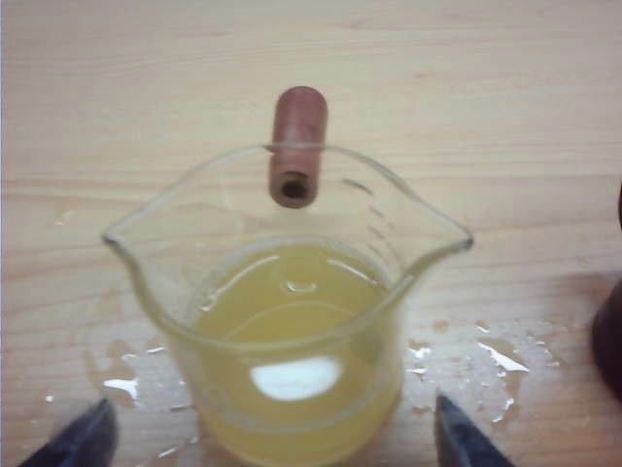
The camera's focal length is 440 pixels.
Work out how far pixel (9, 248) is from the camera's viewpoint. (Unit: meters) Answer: 0.165
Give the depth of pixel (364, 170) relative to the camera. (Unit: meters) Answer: 0.189
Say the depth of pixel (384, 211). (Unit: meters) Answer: 0.170
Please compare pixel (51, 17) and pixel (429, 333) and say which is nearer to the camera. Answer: pixel (429, 333)
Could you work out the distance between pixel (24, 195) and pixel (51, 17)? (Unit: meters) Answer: 0.229
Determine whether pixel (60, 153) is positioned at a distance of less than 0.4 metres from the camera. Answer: Yes.
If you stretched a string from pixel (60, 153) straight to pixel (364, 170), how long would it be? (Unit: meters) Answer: 0.142
